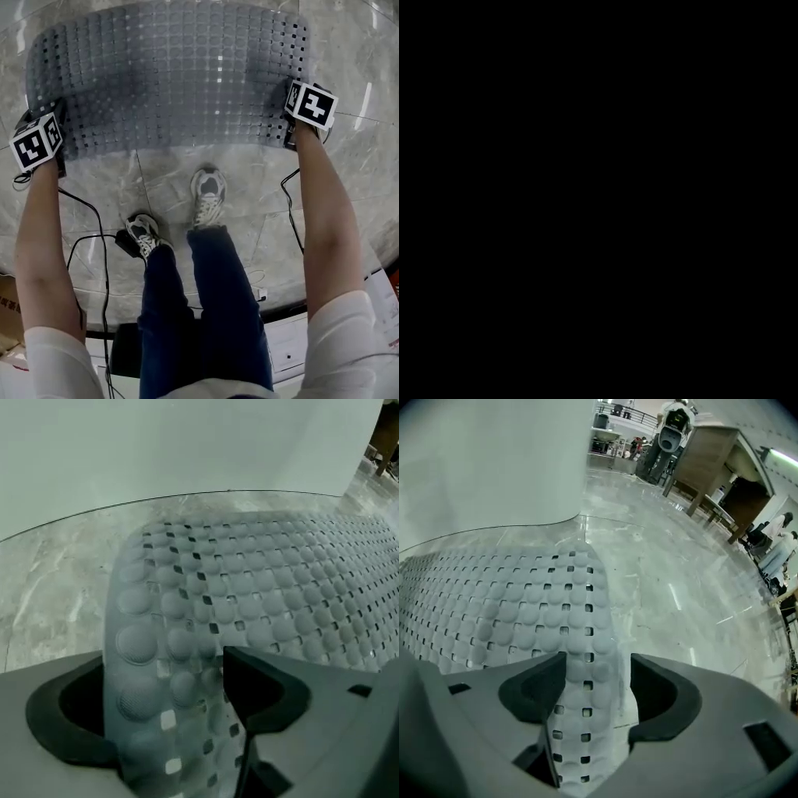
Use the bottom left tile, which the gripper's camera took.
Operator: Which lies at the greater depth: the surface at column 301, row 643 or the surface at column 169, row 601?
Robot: surface at column 301, row 643
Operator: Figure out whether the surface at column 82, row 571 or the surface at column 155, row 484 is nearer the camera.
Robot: surface at column 82, row 571
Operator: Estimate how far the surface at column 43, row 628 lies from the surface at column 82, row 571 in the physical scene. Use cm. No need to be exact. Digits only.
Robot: 9
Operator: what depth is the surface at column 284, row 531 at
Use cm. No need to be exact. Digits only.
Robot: 21
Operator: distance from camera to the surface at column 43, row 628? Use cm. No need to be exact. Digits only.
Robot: 13
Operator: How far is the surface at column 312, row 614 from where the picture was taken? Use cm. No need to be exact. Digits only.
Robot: 16
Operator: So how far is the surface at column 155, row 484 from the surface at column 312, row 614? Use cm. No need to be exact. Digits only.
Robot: 29
